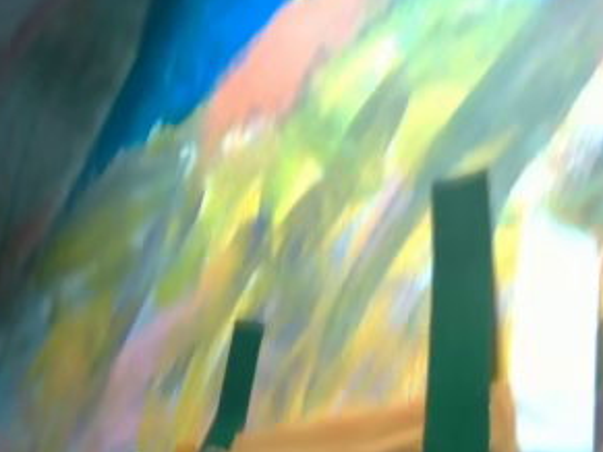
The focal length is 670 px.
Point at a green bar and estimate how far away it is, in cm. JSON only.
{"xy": [454, 446], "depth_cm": 42.7}
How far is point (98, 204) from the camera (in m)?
1.015
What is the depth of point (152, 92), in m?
0.953
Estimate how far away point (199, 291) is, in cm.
72.1
